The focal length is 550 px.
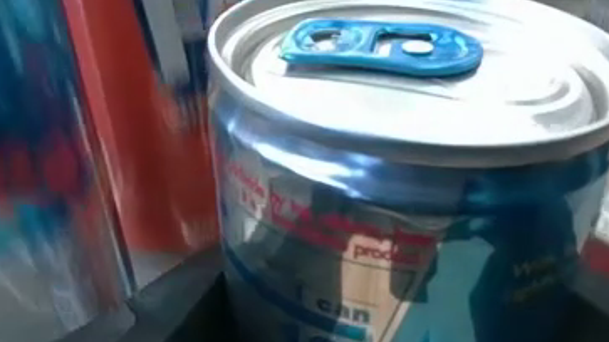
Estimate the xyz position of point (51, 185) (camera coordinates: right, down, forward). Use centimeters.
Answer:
(-4.8, 0.3, 10.5)

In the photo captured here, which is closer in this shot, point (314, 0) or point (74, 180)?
point (314, 0)

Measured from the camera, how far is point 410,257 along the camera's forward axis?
0.053 metres

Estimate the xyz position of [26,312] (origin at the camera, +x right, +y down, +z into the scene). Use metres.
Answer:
(-0.057, 0.029, 0.113)

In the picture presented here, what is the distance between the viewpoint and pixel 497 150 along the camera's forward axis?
4.8 cm

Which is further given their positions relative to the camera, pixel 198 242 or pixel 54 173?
pixel 198 242

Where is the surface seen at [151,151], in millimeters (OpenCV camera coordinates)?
(-45, -6, 164)

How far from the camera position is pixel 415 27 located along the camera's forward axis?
0.222 ft

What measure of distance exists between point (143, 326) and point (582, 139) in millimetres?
54

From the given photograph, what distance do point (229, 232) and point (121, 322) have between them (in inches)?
0.74

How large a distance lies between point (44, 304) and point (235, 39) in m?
0.081

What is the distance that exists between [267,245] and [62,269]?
0.074 metres

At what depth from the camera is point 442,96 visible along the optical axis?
5.5 cm

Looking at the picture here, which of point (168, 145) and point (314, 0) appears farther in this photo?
point (168, 145)

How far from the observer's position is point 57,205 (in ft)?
0.353

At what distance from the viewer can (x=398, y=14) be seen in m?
0.076

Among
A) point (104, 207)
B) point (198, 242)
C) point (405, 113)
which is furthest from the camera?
point (198, 242)

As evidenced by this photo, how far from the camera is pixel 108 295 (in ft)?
0.427

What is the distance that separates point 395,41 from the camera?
6.5 cm

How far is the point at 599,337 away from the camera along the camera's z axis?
0.230 feet

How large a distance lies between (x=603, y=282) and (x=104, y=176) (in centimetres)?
10.3

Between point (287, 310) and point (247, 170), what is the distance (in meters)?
0.018

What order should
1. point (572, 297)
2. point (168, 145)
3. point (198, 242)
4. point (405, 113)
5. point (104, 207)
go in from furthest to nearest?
point (198, 242) > point (168, 145) > point (104, 207) > point (572, 297) > point (405, 113)
